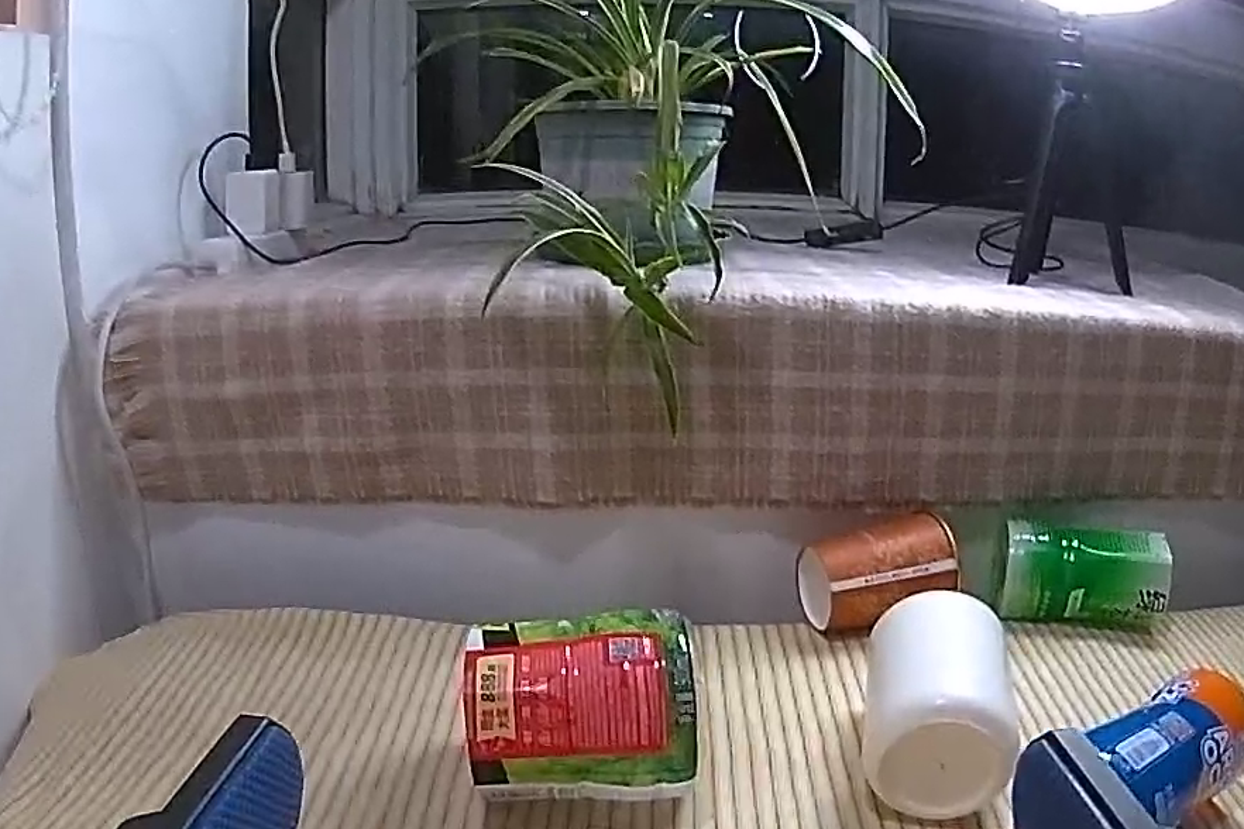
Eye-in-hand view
Query: Suppose this photo were printed on window glass so it reads correctly from indoors. Seen from outdoors, is the red-labelled jar to the left or right of the green bottle seen at (x=1086, y=573)?
[1] left [2] right
Result: 2
Query: If you cropped rows off the top of the photo one at a time, which of the red-labelled jar or the green bottle seen at (x=1086, y=573) would disappear first?
[1] the red-labelled jar [2] the green bottle
Result: 2
Query: After a left-right mirror of this image, would the white cup sit in the right or left half?
[1] left [2] right
Result: 1
Query: In a left-to-right scan of the image, is the white cup met after or before the midpoint?
[1] after [2] before
Result: 1
Query: Assuming the red-labelled jar and the green bottle seen at (x=1086, y=573) were identical in real size, which would cover fewer pixels, the green bottle seen at (x=1086, y=573) or the red-labelled jar?
[1] the red-labelled jar [2] the green bottle
Result: 2
